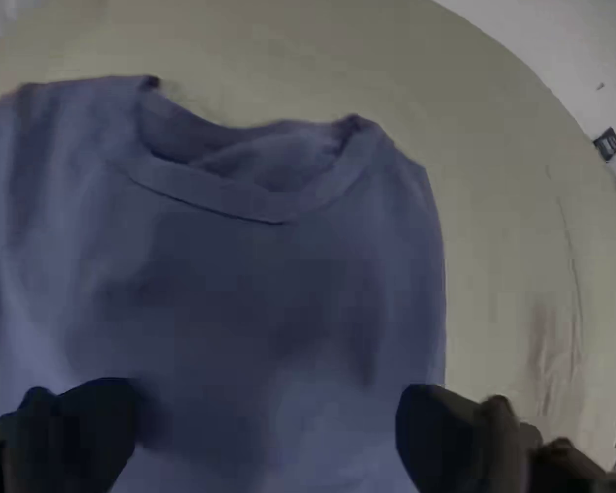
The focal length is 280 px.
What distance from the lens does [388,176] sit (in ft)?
0.541

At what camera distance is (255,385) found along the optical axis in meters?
0.117

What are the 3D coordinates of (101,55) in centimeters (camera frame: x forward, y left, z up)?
(14.5, 15.6, 15.7)

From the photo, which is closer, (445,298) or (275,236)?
(275,236)

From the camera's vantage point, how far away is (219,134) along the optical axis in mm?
140

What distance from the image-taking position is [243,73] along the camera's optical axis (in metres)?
0.171

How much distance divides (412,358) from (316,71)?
8.27 inches

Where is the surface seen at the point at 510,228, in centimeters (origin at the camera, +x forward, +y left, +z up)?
(21.2, -18.5, 1.8)

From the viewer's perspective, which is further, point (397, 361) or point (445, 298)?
point (445, 298)

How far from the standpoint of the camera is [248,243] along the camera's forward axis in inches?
5.14

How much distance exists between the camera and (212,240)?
0.125 m

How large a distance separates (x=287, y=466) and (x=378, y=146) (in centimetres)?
19.0

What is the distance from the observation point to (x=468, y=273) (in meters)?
0.178

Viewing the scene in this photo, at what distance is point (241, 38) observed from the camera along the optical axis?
0.184 metres

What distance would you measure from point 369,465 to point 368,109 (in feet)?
0.771

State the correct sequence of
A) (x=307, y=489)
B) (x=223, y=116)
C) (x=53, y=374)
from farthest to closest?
(x=223, y=116) → (x=307, y=489) → (x=53, y=374)

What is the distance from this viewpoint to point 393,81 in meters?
0.218

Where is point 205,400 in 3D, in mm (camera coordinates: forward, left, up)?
(108, 45, -71)

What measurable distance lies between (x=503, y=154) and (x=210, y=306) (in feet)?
1.029

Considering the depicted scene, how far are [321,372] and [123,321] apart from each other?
9.8 centimetres

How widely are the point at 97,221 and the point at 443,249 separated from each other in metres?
0.202

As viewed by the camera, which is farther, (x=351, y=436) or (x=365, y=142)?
(x=365, y=142)

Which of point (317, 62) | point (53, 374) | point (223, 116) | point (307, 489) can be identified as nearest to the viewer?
point (53, 374)
